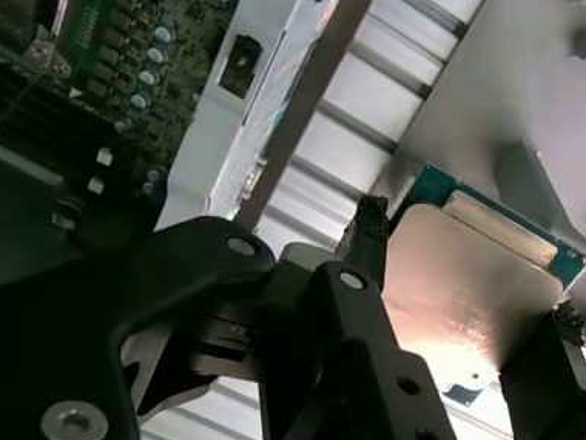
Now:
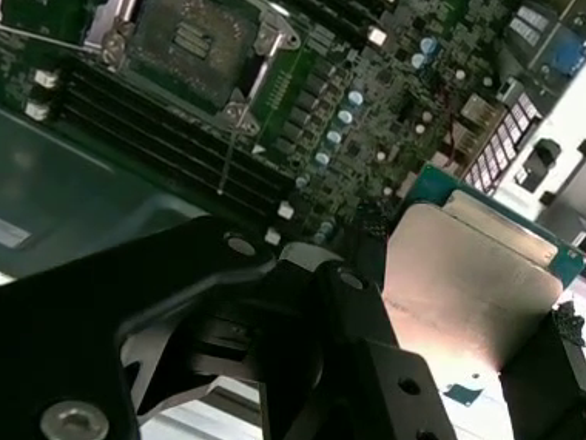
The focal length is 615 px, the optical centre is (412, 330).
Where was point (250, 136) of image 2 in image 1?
[64, 78]
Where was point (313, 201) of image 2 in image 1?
[140, 148]
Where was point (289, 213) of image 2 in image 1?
[108, 160]
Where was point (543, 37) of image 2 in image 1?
out of view
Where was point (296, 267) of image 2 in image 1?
on the gripper
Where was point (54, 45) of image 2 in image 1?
out of view
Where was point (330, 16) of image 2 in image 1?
out of view
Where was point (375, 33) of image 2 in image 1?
out of view
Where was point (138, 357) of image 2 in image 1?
on the gripper
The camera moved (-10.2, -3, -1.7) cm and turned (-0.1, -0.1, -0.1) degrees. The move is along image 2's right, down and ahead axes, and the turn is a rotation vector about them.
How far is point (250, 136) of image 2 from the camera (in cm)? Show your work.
Match in image 1: (64, 78)
Lens distortion: small
With the camera's turn undone = (64, 78) rotated by (0.1, 0.1, 0.1) degrees = (66, 76)
Disparity in x = 66 - 250 = -184 px
Pixels from centre = 66 - 412 = -346 px
Depth = (focal length * move right - pixels from centre * move ahead) / disparity = (615 * (-10.2) - (-346) * (-1.7)) / (-184) = (-6273 - 588.2) / (-184) = -6861.2 / (-184) = 37.3 cm
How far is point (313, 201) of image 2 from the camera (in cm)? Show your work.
Match in image 1: (140, 148)
Lens distortion: small
With the camera's turn undone = (140, 148) rotated by (0.1, 0.1, 0.1) degrees = (141, 146)
Disparity in x = 141 - 313 = -172 px
Pixels from centre = 141 - 412 = -271 px
Depth = (focal length * move right - pixels from centre * move ahead) / disparity = (615 * (-10.2) - (-271) * (-1.7)) / (-172) = (-6273 - 460.7) / (-172) = -6733.7 / (-172) = 39.1 cm
